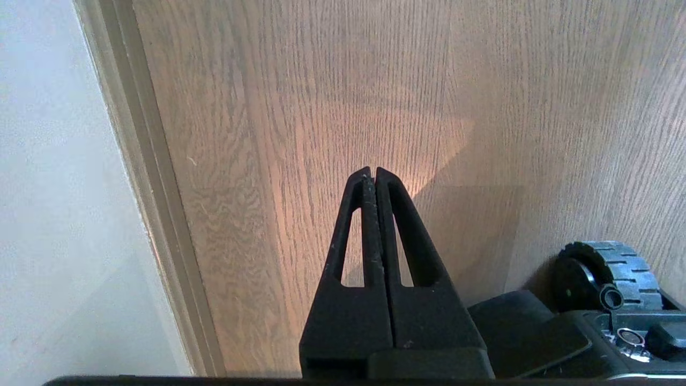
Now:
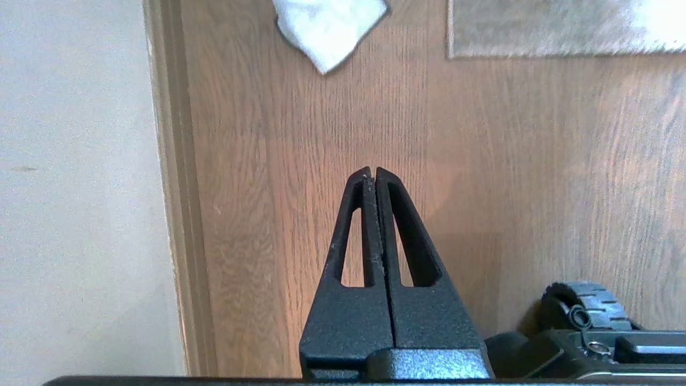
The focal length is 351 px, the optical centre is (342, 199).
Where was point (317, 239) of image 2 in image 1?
[311, 193]
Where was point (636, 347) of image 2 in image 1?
[675, 340]
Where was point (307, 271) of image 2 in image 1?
[301, 226]
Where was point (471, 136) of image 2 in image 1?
[502, 68]
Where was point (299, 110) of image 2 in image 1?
[282, 33]
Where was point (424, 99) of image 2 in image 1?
[446, 18]
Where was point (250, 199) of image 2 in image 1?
[229, 147]
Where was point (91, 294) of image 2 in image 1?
[37, 292]
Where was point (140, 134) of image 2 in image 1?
[69, 79]
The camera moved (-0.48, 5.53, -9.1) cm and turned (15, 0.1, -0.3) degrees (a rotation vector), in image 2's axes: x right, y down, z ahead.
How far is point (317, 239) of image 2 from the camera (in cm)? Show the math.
Match in image 1: (311, 193)
Lens distortion: small
Corrected for the turn = (311, 193) rotated by (-15, -0.1, 0.3) degrees = (309, 286)
Shift in y = 286 − 239 = 47 px
Pixels from centre = 286 − 199 = 87 px
Depth = (focal length × move down − pixels from centre × move ahead) ÷ shift = (351 × 5.53 − 87 × (-9.1)) ÷ 47 = (1941.03 − (-791.7)) ÷ 47 = 2732.73 ÷ 47 = 58.1 cm
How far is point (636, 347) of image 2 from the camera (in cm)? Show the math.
Match in image 1: (675, 340)
Lens distortion: small
Corrected for the turn = (675, 340) rotated by (-15, -0.1, 0.3) degrees = (726, 464)
Shift in y = 464 − 347 = 117 px
Pixels from centre = 464 − 199 = 265 px
Depth = (focal length × move down − pixels from centre × move ahead) ÷ shift = (351 × 5.53 − 265 × (-9.1)) ÷ 117 = (1941.03 − (-2411.5)) ÷ 117 = 4352.53 ÷ 117 = 37.2 cm
